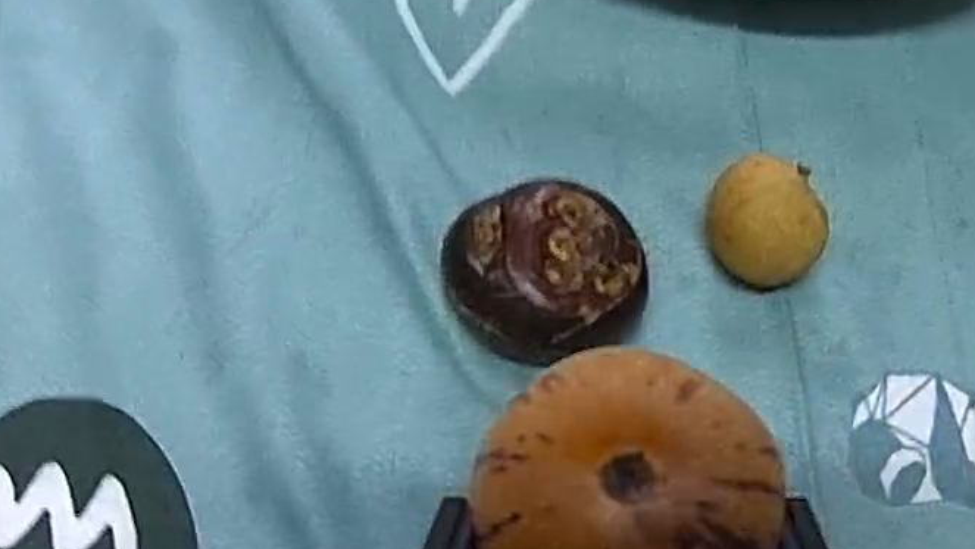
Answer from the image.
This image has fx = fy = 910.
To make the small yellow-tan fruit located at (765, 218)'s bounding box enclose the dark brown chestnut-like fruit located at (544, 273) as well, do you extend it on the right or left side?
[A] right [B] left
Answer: [B] left
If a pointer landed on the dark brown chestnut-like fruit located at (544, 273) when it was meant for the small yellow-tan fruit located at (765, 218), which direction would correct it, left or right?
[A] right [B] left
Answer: [A] right
